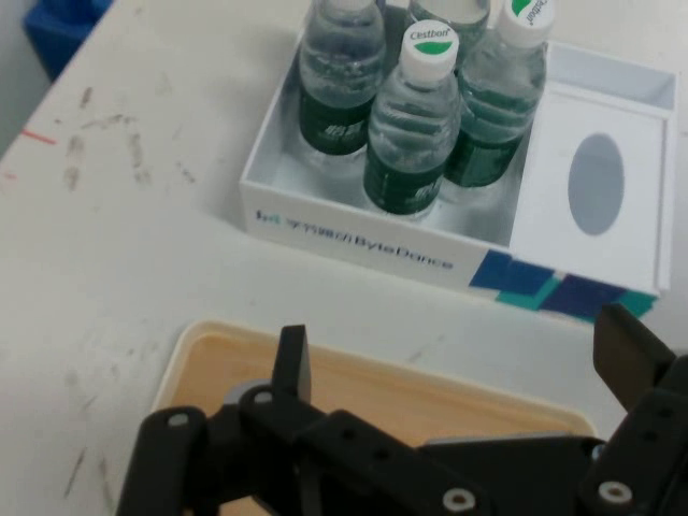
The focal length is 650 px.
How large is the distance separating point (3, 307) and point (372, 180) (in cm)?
28.8

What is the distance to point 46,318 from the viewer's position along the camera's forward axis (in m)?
0.483

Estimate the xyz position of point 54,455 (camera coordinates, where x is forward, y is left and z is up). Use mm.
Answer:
(440, 195, -133)

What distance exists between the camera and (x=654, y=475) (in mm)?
98

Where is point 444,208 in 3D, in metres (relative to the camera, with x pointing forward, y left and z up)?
(0.536, -0.082, 0.041)

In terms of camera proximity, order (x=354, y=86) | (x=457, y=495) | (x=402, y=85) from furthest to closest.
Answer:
(x=354, y=86), (x=402, y=85), (x=457, y=495)

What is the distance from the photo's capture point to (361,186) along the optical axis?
54.4 cm

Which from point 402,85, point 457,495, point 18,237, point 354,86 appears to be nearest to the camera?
point 457,495

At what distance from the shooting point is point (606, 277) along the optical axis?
0.439m

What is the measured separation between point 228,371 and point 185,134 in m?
0.217

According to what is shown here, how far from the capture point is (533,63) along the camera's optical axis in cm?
40.5

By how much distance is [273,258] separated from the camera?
0.514 metres

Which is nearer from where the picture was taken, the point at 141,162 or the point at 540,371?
the point at 540,371

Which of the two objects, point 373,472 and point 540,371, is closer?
point 373,472

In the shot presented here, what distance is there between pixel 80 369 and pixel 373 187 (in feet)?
0.813

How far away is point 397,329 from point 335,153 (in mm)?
147

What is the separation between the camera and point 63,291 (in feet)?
1.616

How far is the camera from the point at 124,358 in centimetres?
47.2

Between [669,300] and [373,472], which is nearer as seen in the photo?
[373,472]

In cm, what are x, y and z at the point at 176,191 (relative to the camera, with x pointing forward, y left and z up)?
(53.7, 13.8, 5.4)

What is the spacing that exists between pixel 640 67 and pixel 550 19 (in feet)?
0.607

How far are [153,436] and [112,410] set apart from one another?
0.364 meters

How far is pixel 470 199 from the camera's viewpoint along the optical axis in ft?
1.729
